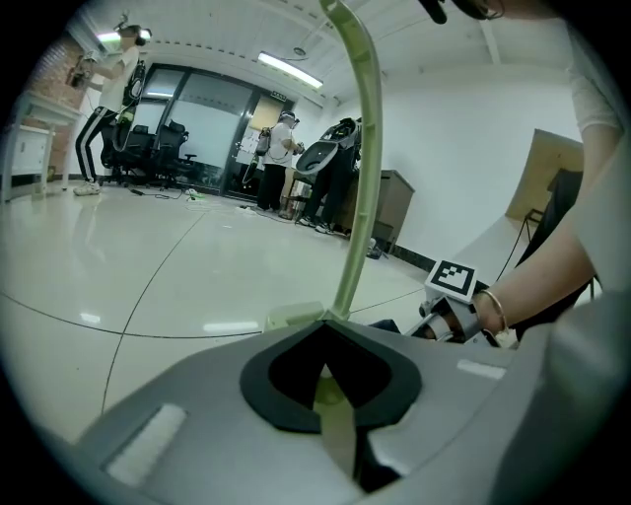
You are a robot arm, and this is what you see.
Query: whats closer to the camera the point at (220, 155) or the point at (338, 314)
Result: the point at (338, 314)
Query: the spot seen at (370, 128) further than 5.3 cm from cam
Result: yep
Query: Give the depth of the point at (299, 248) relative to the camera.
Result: roughly 74 cm
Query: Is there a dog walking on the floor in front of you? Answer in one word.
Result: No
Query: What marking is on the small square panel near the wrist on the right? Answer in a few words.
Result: A black-and-white blocky marker pattern
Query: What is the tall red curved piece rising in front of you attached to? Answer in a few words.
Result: It's green, not red.
